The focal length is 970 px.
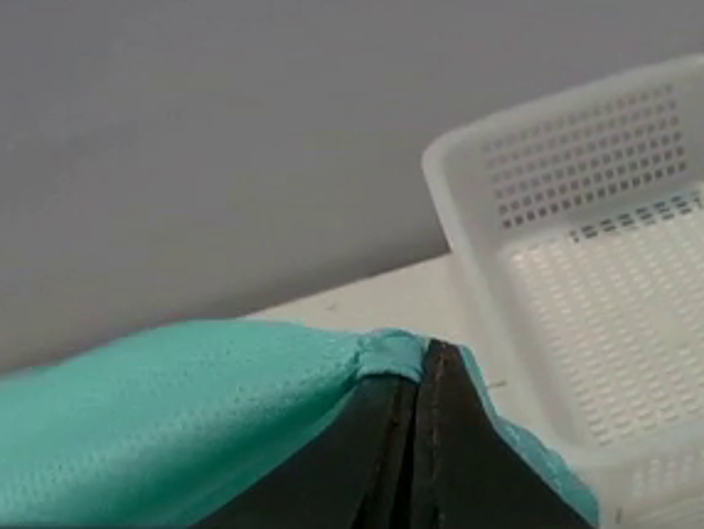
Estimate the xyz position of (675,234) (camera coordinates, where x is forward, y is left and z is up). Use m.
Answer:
(0.748, -0.259, 0.023)

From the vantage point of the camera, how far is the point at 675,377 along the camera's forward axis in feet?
2.119

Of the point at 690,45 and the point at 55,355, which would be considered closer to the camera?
the point at 690,45

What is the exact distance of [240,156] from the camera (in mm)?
753

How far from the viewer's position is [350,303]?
2.632 feet

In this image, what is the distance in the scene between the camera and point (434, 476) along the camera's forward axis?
0.093 meters

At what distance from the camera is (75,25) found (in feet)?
2.212

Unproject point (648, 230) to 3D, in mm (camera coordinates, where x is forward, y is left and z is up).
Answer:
(762, -241, 28)

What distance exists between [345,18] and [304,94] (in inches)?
2.64

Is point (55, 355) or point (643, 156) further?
point (55, 355)

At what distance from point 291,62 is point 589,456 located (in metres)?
0.366

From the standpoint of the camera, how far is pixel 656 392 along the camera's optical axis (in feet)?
2.107

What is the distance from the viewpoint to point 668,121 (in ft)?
2.497

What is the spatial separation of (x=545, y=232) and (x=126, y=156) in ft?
1.095

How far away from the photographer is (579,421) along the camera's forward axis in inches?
25.36

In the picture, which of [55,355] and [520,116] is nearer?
[520,116]

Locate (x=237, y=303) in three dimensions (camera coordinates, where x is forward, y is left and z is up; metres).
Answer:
(0.841, 0.096, -0.034)

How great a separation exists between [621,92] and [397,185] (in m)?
0.194

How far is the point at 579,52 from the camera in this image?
738mm

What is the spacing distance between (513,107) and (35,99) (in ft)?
1.155
